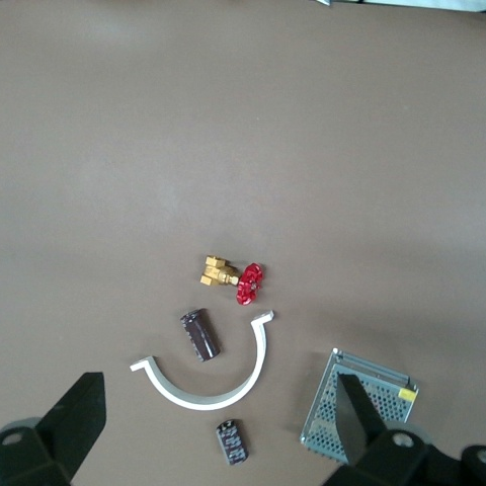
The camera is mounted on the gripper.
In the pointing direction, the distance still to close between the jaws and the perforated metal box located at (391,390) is 11 inches.
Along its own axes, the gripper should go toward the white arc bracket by 2 inches to the left and 7 inches down.
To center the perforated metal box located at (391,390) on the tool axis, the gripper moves 7 inches to the right and 5 inches down.
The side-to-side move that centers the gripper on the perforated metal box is 7 inches to the right.
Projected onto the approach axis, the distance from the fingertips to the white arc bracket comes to 13 inches.
